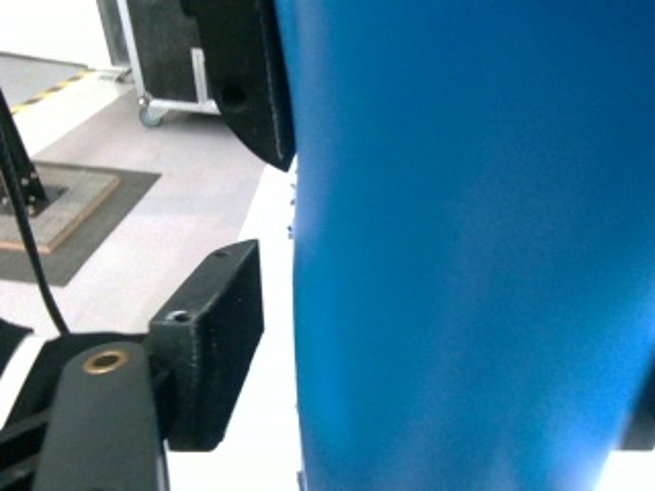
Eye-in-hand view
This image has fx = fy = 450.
Between the spot at pixel <97, 29> and the spot at pixel <134, 271>, the one that lies farther from the camera is the spot at pixel <97, 29>.
Between the spot at pixel <146, 29> and the spot at pixel <584, 213>, the one that lies farther from the camera is the spot at pixel <146, 29>.
Between the spot at pixel <250, 465> and the spot at pixel <84, 88>, the one that lies farther from the camera is the spot at pixel <84, 88>.
The real-world distance between the spot at pixel <250, 465> and the spot at pixel <584, 213> is approximately 0.6 feet.
The depth of the spot at pixel <15, 279> is 4.0 feet.
Between the spot at pixel <15, 279> and the spot at pixel <146, 29>, the distance is 4.3 feet.
